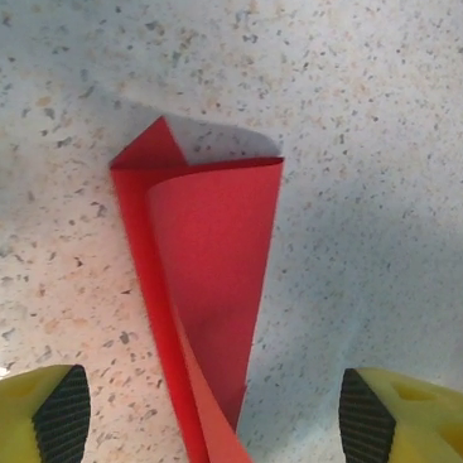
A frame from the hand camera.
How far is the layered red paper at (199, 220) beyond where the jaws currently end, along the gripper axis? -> 7.4 cm.
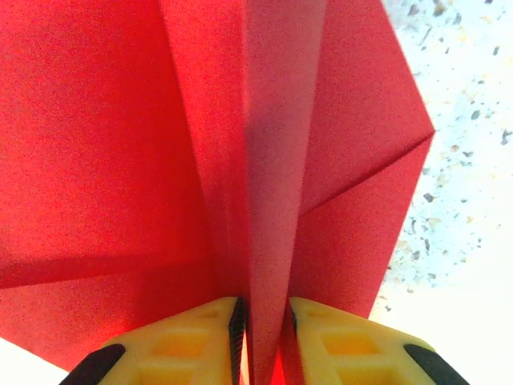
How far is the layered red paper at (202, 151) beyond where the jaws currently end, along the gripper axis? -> 0.6 cm.
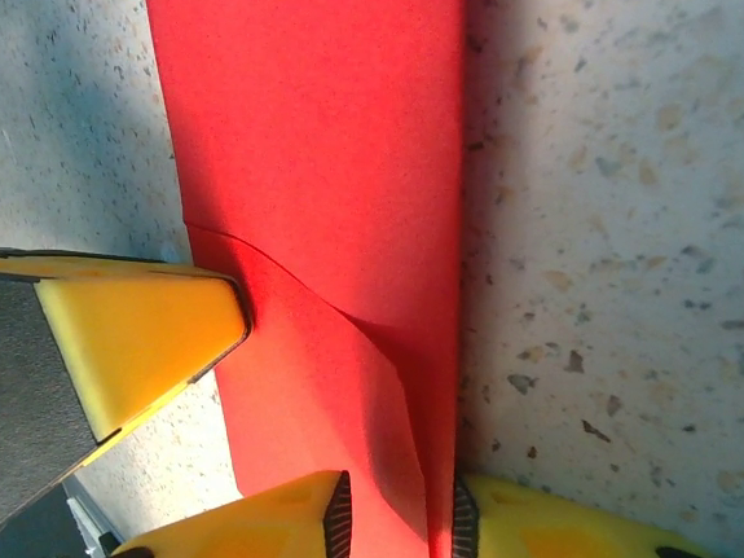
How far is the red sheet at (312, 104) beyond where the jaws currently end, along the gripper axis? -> 2.3 cm.
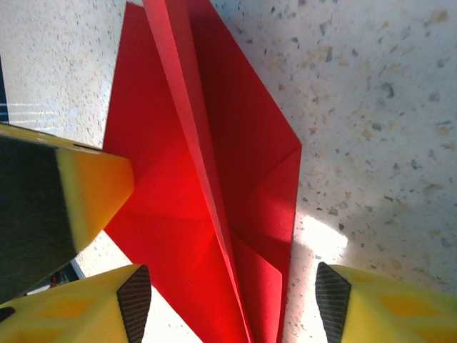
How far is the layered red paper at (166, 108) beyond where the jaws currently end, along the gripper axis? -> 5.4 cm.
